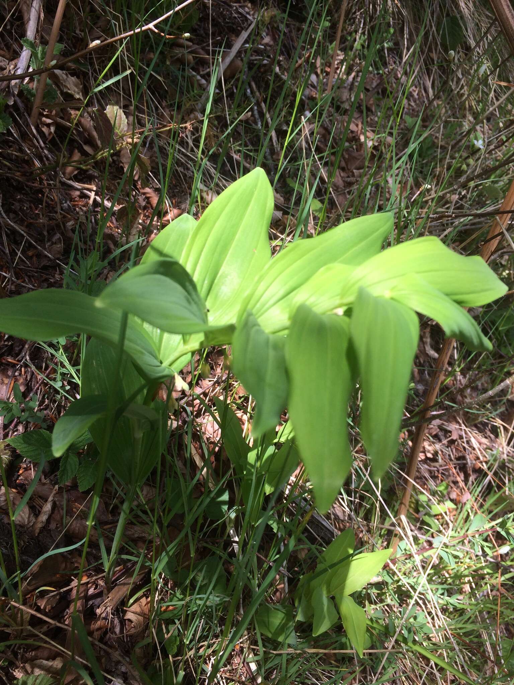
The curled dry leaf near (44, 513) is how far from the camera?
1) 37.6 in
2) 13.7 in
3) 22.7 in
4) 8.3 in
=> 2
